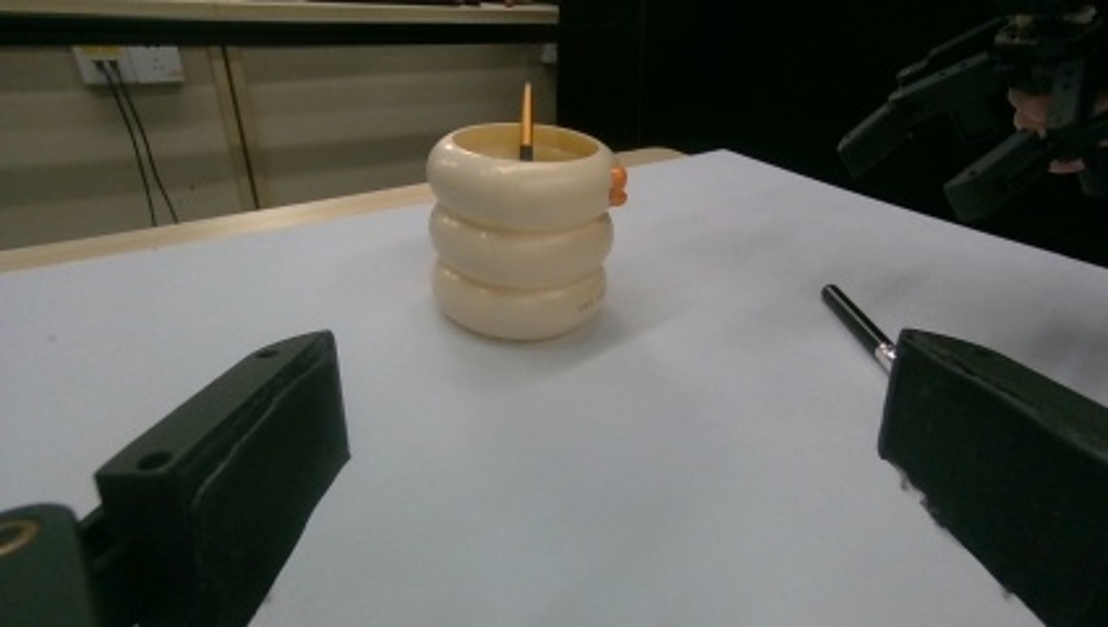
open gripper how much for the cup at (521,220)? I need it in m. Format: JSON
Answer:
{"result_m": 0.097}
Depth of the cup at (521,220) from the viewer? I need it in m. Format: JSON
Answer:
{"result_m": 0.272}
